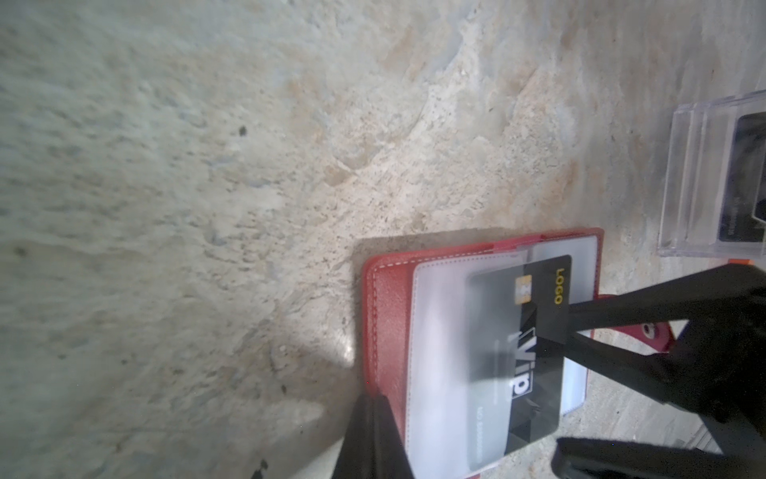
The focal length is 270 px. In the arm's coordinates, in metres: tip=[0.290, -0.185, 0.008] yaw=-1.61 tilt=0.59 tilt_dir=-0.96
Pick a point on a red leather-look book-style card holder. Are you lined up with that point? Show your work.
Red leather-look book-style card holder: pixel (387, 323)
Going straight down, the gripper lands at: (367, 407)
Gap right in the image: about 0.006 m
Gap up in the image: about 0.029 m
Image right, in the arm's axes = (cos(yaw), sin(yaw)) = (cos(-1.61), sin(-1.61)) = (-0.039, -0.999)
Image up, in the arm's axes = (-sin(yaw), cos(yaw)) = (0.999, -0.039)
Move = gap right * image right + gap up * image up = 0.006 * (-0.039, -0.999) + 0.029 * (0.999, -0.039) = (0.029, -0.007) m
Target = tip + move = (0.290, -0.185) + (0.029, -0.007) = (0.319, -0.192) m
Length of the move = sqrt(0.029^2 + (-0.007)^2) = 0.030 m
Lined up (within 0.02 m)? 0.030 >= 0.02, so no
